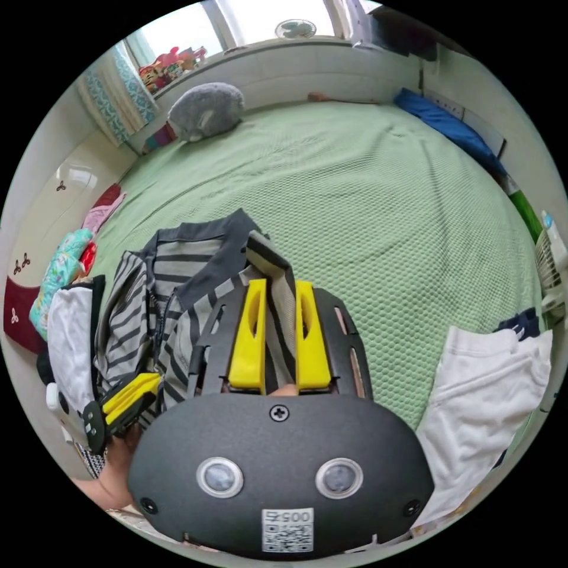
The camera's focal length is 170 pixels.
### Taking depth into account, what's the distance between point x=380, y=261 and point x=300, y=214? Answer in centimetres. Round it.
13 cm.

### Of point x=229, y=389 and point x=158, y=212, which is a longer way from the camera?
Point x=158, y=212.

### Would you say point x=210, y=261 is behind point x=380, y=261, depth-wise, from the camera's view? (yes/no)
Yes.

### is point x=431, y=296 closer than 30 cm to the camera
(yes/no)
Yes.

